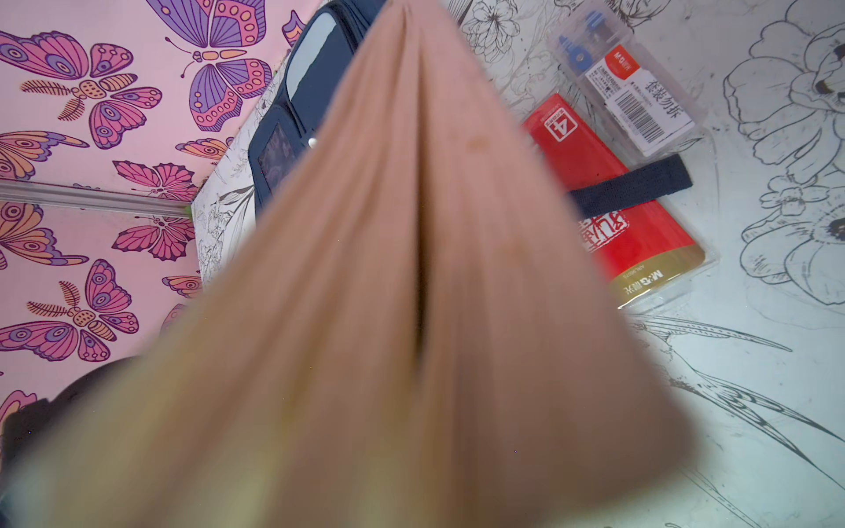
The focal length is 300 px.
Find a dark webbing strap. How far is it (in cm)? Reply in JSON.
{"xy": [631, 187], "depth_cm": 22.0}
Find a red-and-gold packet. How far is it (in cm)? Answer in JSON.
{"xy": [654, 239], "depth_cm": 21.2}
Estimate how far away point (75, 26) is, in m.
0.422
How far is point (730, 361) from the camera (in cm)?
19.5
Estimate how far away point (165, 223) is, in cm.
80.1
